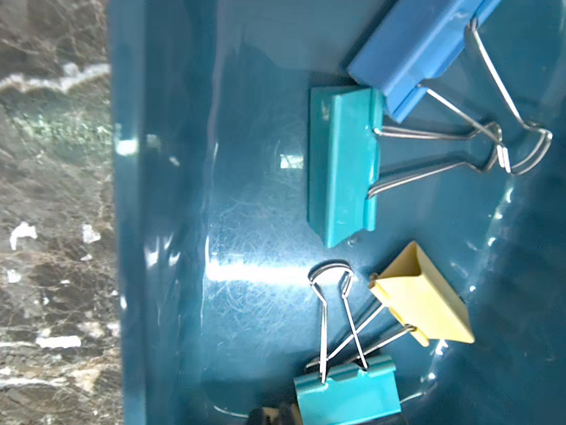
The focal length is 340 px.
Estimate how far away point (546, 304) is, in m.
0.133
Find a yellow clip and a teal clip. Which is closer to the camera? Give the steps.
Yellow clip: at (410, 287), depth ≈ 14.8 cm
Teal clip: at (355, 398), depth ≈ 17.1 cm
Depths: 14.8 < 17.1
Closer: yellow clip
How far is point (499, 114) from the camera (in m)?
0.132
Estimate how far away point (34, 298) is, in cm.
14.4
